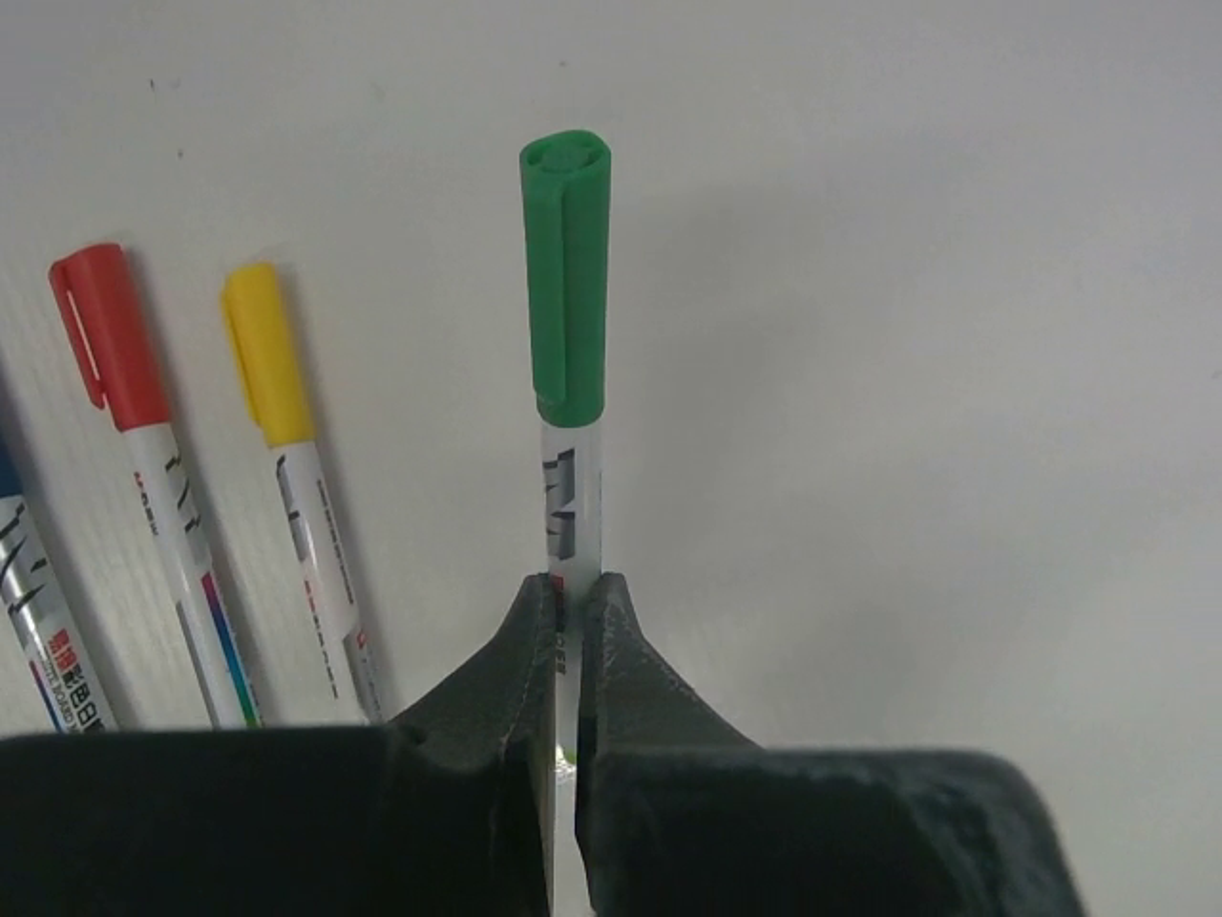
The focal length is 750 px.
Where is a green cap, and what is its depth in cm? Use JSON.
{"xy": [566, 167], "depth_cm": 9.9}
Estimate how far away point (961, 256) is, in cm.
21.7
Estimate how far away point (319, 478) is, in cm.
17.7
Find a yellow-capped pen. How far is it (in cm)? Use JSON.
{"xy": [252, 304], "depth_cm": 16.8}
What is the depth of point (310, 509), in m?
0.174
